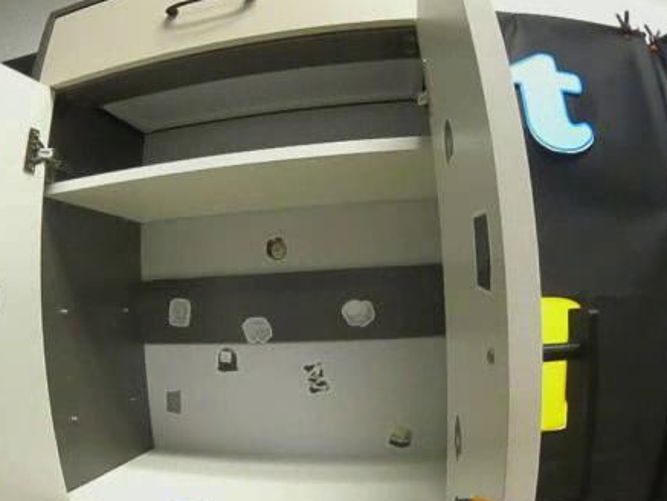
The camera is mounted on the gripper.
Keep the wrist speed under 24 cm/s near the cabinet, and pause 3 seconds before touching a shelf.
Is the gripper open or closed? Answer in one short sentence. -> The gripper's fingers can't be seen clearly enough to tell.
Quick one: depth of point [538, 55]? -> The range from the camera to point [538, 55] is 114.1 cm.
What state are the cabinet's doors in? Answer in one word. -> Open
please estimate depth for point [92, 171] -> The range from the camera to point [92, 171] is 69.1 cm.
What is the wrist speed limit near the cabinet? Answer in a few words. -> Under 24 cm/s
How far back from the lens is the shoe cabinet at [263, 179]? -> Relative to the camera, the shoe cabinet at [263, 179] sits at a depth of 60.7 cm.
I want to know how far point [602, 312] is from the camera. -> Point [602, 312] appears at a camera distance of 104.0 cm.
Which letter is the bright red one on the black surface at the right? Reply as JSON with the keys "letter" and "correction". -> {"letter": "t", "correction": "The letter is blue, not red."}
